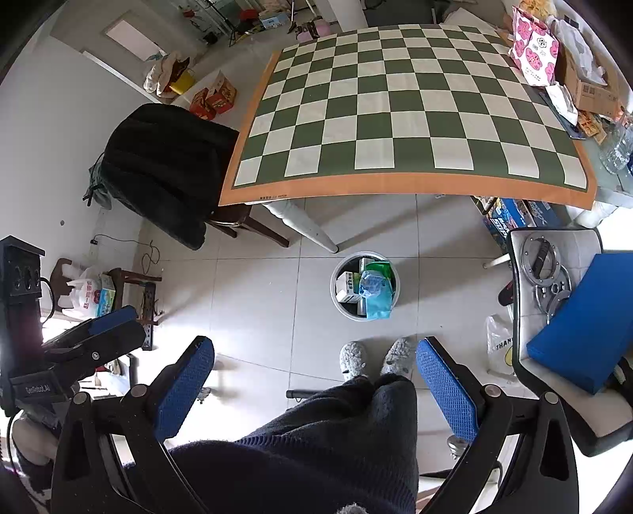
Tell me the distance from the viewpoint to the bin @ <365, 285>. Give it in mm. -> 799 mm
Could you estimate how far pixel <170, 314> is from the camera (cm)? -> 161.1 cm
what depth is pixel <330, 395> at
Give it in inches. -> 27.2 in
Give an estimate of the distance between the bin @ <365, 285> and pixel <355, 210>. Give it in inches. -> 21.4 in
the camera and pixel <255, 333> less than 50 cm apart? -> No
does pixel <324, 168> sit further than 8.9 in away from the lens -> Yes
